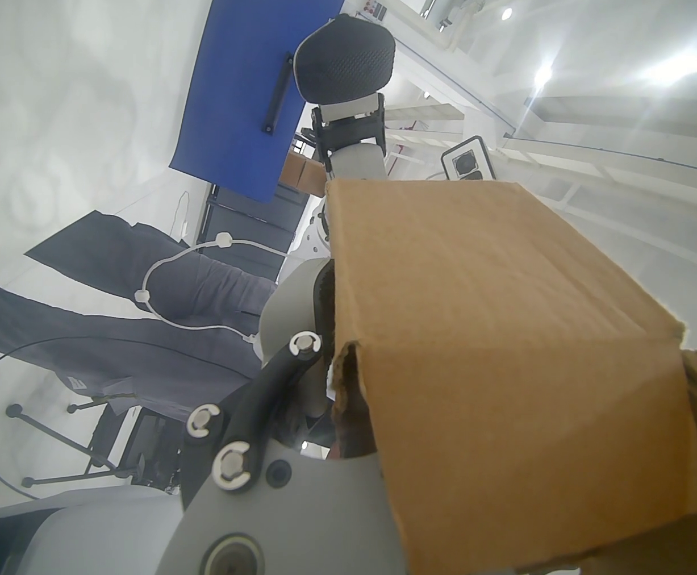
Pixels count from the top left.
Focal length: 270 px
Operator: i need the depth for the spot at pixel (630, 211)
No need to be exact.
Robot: About 152 inches
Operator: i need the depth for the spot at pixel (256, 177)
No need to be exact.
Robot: About 21 inches
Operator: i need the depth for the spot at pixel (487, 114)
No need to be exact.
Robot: About 207 inches
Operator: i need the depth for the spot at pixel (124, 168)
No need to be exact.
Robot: About 11 inches
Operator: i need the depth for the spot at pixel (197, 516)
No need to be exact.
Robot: About 2 inches
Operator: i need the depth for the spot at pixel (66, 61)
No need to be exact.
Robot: About 6 inches
